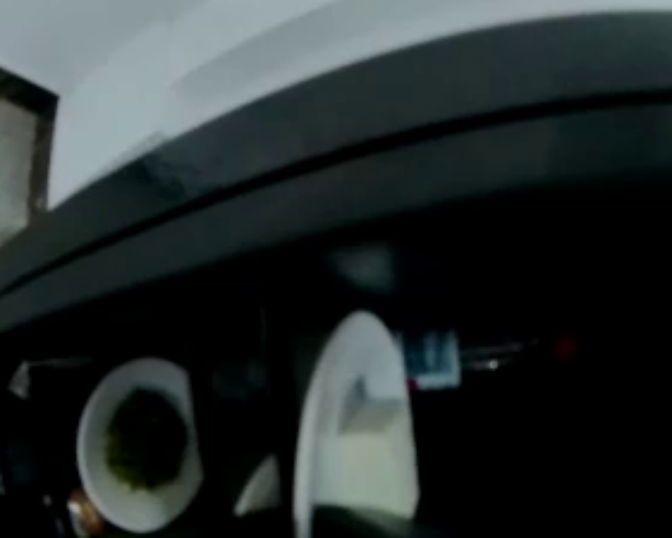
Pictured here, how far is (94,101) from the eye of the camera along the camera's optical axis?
22.44 inches

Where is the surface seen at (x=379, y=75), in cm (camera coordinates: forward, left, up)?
(6.3, -0.8, 3.5)

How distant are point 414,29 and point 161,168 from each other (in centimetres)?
52.3

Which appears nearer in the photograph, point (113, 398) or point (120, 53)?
point (113, 398)

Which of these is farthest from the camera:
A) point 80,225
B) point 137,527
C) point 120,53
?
point 120,53

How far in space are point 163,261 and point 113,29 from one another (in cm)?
72.6

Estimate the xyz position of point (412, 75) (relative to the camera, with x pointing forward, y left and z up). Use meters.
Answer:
(0.062, -0.014, 0.034)

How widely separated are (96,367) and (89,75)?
0.659m

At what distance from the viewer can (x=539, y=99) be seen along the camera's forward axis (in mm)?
55

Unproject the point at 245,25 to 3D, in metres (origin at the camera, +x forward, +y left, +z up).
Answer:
(0.487, 0.125, 0.365)

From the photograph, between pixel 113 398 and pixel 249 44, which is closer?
pixel 113 398

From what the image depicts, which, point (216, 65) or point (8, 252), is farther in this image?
point (216, 65)

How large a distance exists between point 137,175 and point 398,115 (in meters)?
0.061

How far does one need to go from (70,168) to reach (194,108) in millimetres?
253

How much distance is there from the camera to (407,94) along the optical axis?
6.2 centimetres

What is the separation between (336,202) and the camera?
0.210 feet

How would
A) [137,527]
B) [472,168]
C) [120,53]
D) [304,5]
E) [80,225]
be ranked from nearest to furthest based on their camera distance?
[472,168]
[80,225]
[137,527]
[304,5]
[120,53]

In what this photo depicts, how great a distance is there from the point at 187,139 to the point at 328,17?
0.515 metres

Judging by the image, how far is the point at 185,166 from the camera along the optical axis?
0.245 ft

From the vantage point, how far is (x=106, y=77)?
57.2 cm

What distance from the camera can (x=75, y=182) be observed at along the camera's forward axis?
1.784 ft

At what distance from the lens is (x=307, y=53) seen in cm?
52.0

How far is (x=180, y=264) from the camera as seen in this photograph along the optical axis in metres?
0.073
